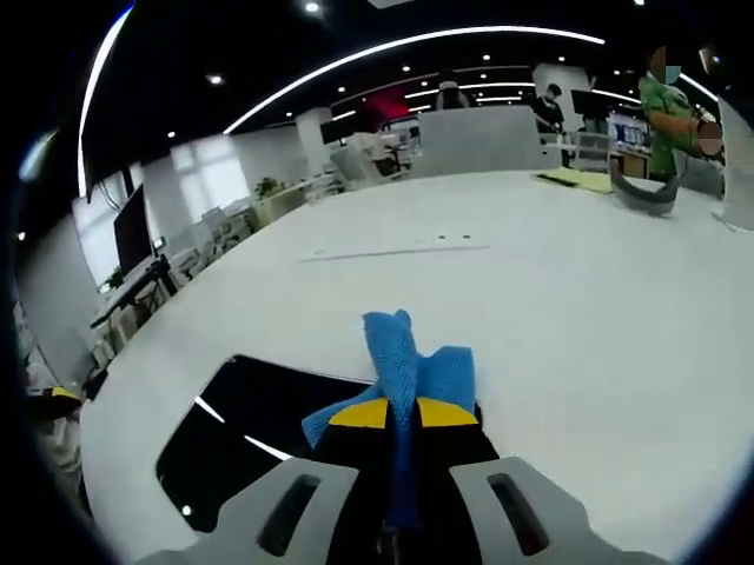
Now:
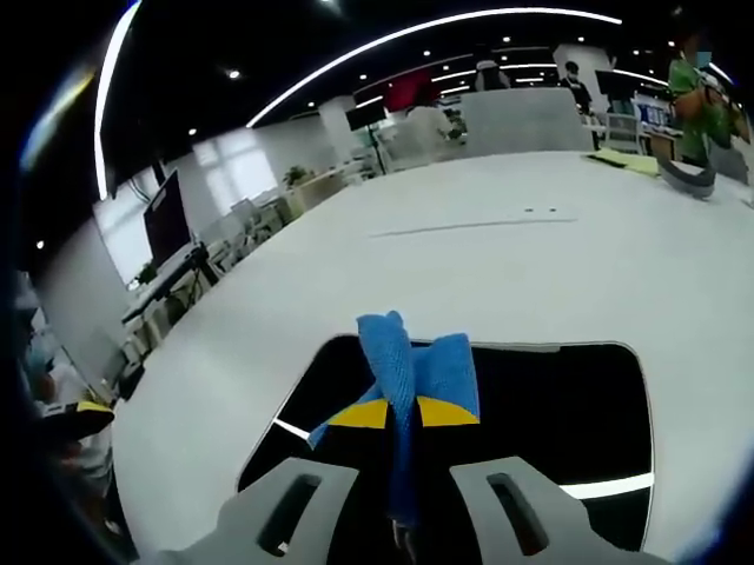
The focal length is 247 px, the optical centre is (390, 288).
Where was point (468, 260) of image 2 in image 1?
[360, 290]
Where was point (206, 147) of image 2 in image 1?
[183, 152]
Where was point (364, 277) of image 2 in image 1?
[276, 301]
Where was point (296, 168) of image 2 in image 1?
[267, 179]
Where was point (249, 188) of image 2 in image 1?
[221, 197]
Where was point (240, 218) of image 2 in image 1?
[210, 226]
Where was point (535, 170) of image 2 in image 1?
[476, 191]
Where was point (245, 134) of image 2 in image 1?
[222, 141]
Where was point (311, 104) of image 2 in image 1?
[289, 114]
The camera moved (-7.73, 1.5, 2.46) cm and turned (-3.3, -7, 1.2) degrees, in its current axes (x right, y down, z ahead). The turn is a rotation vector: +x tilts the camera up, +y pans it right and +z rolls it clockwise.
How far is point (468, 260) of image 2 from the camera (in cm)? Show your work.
In image 1: (360, 290)
Lens distortion: small
Corrected for the turn = (360, 290) rotated by (3.3, 7, -1.2) degrees = (390, 276)
Parallax in x = 390 - 468 = -78 px
Pixels from centre = 390 - 390 = 0 px
Depth = (focal length · move right - pixels from centre · move ahead) / parallax = (247 · (-7.73) - 0 · 2.46) / (-78) = (-1909.31 - 0) / (-78) = -1909.31 / (-78) = 24.5 cm
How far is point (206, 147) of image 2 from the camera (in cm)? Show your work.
In image 1: (183, 152)
Lens distortion: too large to triangulate
Depth by eye ≈ 294.6 cm
